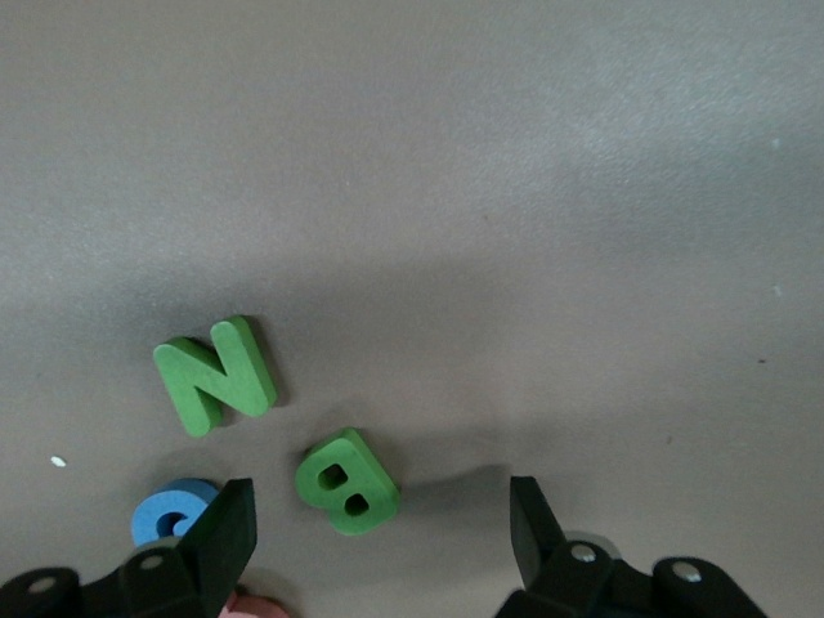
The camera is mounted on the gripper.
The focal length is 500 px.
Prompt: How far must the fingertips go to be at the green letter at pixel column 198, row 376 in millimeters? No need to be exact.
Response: Around 69 mm.

